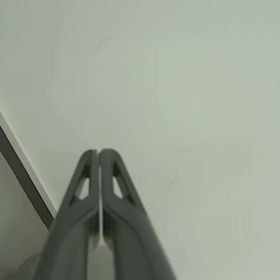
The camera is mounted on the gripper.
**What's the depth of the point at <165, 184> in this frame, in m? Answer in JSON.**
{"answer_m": 0.866}

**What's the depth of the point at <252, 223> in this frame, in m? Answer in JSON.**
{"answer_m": 0.938}

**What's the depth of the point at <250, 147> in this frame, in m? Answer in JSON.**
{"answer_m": 0.792}

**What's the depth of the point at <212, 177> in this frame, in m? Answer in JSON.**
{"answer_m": 0.846}

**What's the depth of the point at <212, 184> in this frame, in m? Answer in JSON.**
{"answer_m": 0.861}

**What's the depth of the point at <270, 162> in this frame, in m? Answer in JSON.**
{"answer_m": 0.816}

